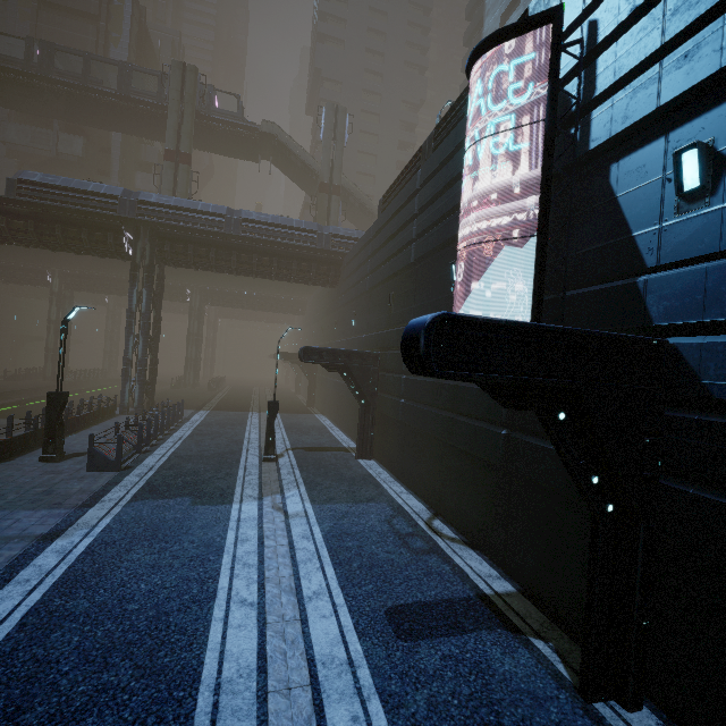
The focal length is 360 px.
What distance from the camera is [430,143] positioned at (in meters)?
13.7

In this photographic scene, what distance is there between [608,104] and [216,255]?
893 inches

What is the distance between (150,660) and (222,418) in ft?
67.9

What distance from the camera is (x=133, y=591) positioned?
21.1 feet

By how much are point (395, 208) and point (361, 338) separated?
6.87 m

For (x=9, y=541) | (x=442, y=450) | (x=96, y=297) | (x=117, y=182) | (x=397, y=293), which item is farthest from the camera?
(x=96, y=297)

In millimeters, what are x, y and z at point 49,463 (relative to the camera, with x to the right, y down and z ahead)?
(-11078, 3546, 12820)

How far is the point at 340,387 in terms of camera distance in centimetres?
2380

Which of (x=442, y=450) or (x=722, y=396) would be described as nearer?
(x=722, y=396)

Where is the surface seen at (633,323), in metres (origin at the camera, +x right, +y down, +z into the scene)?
(4.01, -0.58, 5.38)

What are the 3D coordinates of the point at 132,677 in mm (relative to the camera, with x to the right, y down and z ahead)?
(-3013, 4109, 4738)

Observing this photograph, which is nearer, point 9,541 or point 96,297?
point 9,541

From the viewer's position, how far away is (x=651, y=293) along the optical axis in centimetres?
516

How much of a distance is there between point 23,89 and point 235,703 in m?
48.4

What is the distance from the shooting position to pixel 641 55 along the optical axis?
5.57 meters

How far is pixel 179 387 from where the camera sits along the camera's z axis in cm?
4109

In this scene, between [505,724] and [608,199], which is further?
[608,199]

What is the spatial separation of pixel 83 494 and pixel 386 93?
204 ft

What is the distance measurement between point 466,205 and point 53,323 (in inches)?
1793

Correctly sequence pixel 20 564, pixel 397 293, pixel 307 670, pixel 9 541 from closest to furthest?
1. pixel 307 670
2. pixel 20 564
3. pixel 9 541
4. pixel 397 293

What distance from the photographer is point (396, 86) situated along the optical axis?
53.8 metres

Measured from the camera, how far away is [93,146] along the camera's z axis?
42.7 meters

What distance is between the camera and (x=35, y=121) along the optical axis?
39.4 metres
